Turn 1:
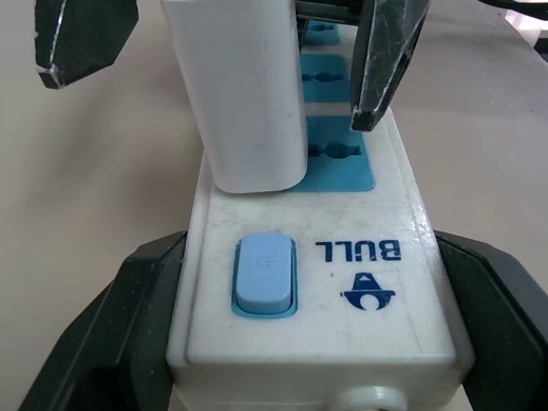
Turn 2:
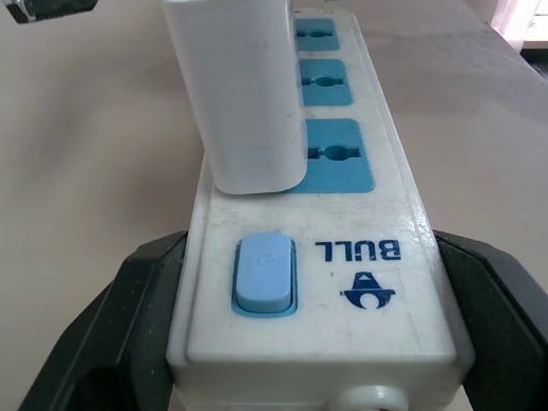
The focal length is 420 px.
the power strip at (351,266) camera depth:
8.8 centimetres.
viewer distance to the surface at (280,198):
10.2 centimetres.
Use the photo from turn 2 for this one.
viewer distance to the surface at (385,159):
11.3 centimetres.
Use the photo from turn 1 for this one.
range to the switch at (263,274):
8.5 centimetres.
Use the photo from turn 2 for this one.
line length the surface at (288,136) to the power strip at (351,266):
3.2 centimetres.
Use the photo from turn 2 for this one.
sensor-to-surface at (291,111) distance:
9.0 centimetres.
